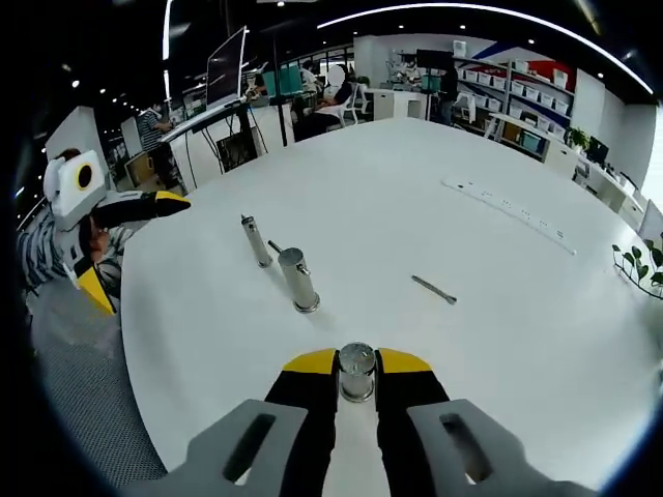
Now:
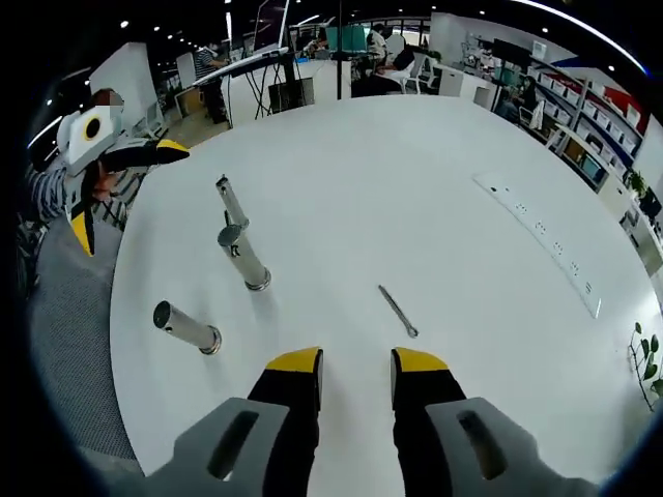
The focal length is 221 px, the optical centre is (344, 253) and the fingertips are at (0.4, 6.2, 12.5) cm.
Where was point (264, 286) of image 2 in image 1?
[315, 306]
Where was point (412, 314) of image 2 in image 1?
[444, 288]
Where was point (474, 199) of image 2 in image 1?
[448, 198]
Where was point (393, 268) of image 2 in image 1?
[412, 260]
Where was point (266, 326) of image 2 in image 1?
[333, 337]
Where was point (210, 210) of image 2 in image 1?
[217, 256]
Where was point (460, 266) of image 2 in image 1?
[460, 247]
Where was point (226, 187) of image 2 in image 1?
[253, 225]
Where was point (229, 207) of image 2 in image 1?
[255, 244]
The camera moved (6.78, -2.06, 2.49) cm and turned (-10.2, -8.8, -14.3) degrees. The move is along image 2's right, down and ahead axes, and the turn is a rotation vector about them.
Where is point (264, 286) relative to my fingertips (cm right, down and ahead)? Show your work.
In image 1: (315, 306)
Lens distortion: small
Corrected for the turn = (315, 306) rotated by (10.2, 8.8, 14.3) degrees = (342, 261)
Parallax in x = 342 - 264 = 78 px
Pixels from centre = 342 - 344 = -2 px
Depth = (focal length · move right - pixels from centre · move ahead) / parallax = (221 · 6.78 - (-2) · 2.49) / 78 = (1498.38 - (-4.98)) / 78 = 1503.36 / 78 = 19.3 cm
Right of the camera ≈ -7.4 cm
Down from the camera ≈ 3.0 cm
Offset = (right, down, depth) - fingertips = (-7.4, 3.0, 19.3) - (0.4, 6.2, 12.5) = (-7.8, -3.2, 6.8) cm
If I closed now, would that point be between the fingertips? no
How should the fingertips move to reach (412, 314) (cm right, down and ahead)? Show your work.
In image 1: (444, 288)
Lens distortion: too large to triangulate
Depth by eye ≈ 16.9 cm
Right of the camera ≈ 5.6 cm
Down from the camera ≈ 4.9 cm
Offset = (right, down, depth) - fingertips = (5.6, 4.9, 16.9) - (0.4, 6.2, 12.5) = (5.2, -1.3, 4.4) cm
If I closed now, would that point be between the fingertips? no
